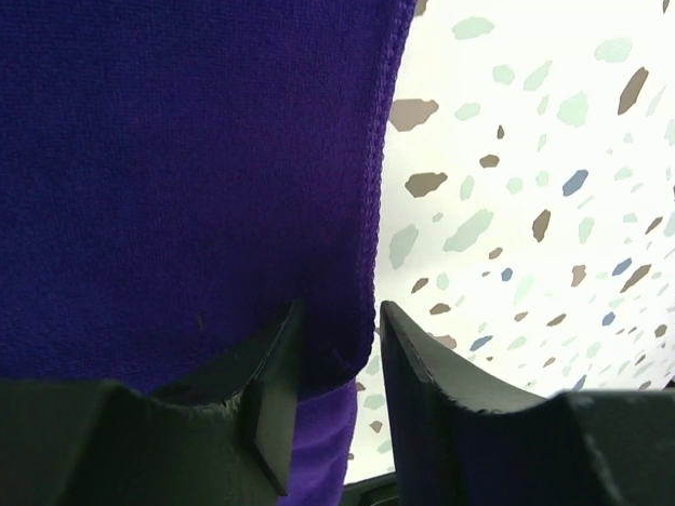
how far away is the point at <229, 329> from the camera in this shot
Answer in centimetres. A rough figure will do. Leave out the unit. 16
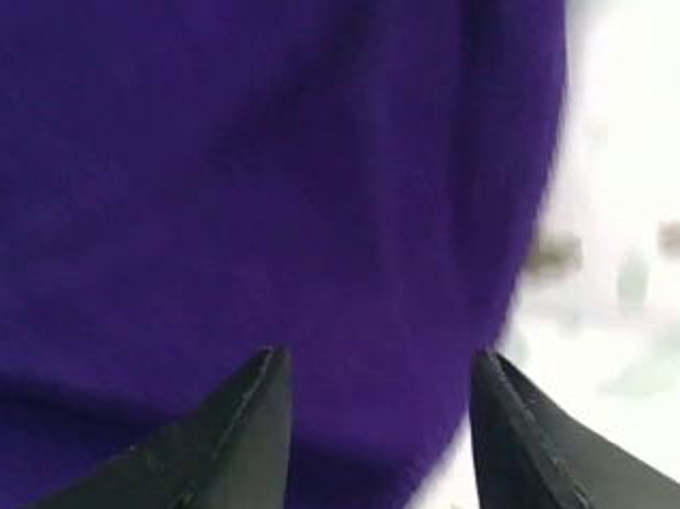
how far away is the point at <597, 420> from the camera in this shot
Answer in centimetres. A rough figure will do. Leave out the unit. 20
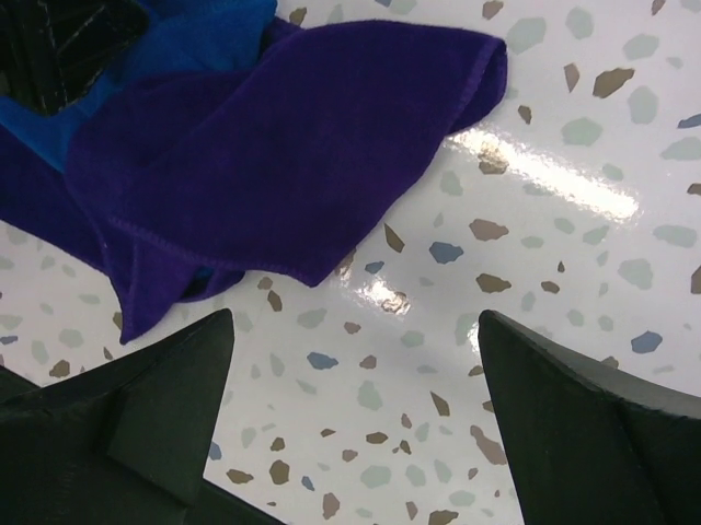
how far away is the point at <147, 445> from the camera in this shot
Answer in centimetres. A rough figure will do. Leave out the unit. 9
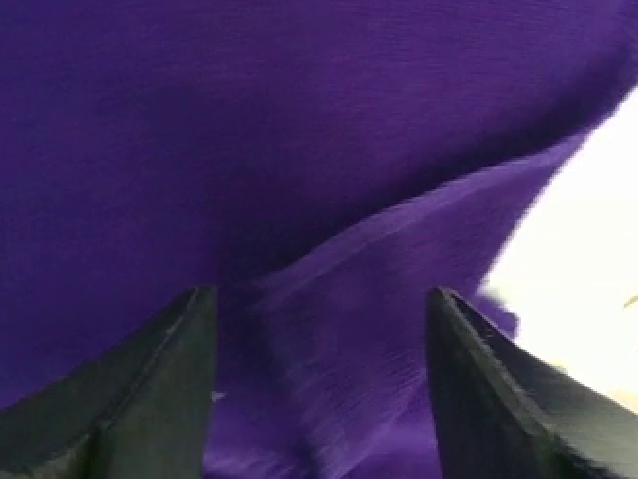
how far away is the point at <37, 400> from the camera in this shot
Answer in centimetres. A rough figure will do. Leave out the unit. 9
